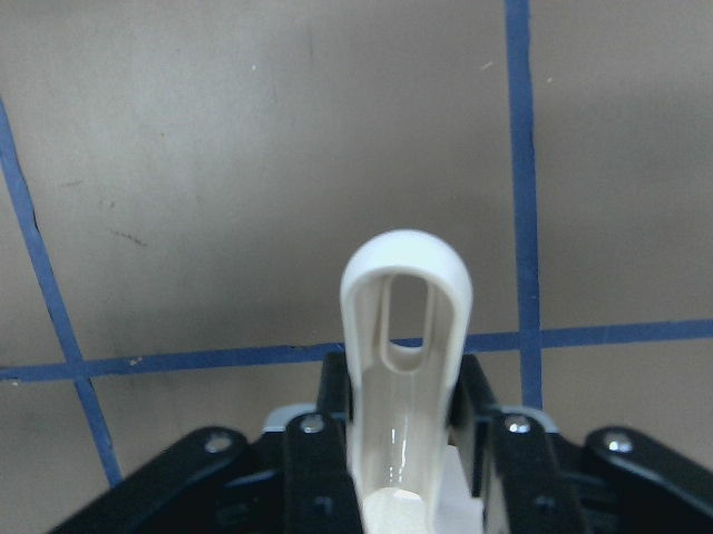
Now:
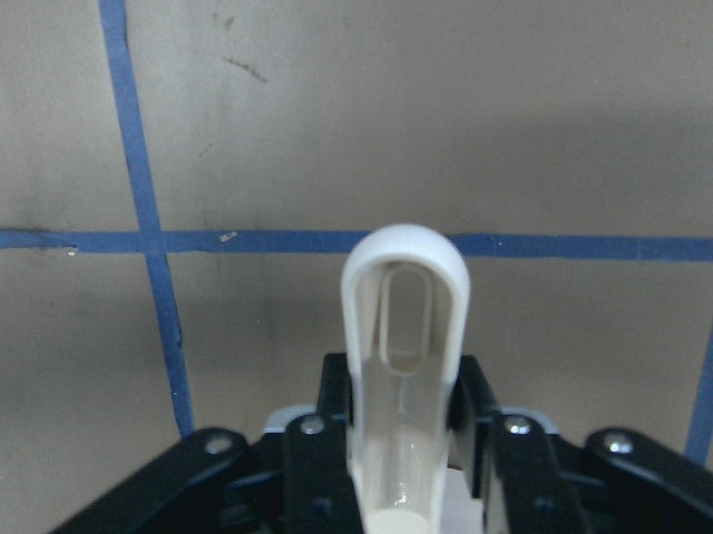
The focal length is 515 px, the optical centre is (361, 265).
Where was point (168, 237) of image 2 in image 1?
[89, 365]
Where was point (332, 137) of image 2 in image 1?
[204, 281]
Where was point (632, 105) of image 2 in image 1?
hidden
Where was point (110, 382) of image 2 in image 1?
[60, 481]
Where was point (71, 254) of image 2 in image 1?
[15, 384]
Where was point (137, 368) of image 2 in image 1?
[79, 469]
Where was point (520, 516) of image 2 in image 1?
on the gripper
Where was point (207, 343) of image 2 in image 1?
[132, 444]
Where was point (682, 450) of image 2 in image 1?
hidden
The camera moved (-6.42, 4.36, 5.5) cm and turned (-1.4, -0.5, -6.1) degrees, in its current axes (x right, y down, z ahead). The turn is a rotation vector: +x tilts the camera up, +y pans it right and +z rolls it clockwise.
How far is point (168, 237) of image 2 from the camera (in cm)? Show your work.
In image 1: (89, 365)
Lens distortion: small
Without the rotation = (89, 365) rotated by (1.4, 0.5, 6.1) degrees = (87, 323)
Shift in y = 323 - 237 = 86 px
Pixels from centre = 323 - 265 = 58 px
Depth = (focal length × move down - pixels from centre × move ahead) / shift = (515 × 4.36 - 58 × 5.5) / 86 = (2245.4 - 319) / 86 = 1926.4 / 86 = 22.4 cm
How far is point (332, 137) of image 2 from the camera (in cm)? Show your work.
In image 1: (204, 281)
Lens distortion: small
Without the rotation = (204, 281) rotated by (1.4, 0.5, 6.1) degrees = (209, 252)
Shift in x = 209 - 332 = -123 px
Pixels from centre = 209 - 361 = -152 px
Depth = (focal length × move right - pixels from centre × move ahead) / shift = (515 × (-6.42) - (-152) × 5.5) / (-123) = (-3306.3 - (-836)) / (-123) = -2470.3 / (-123) = 20.1 cm
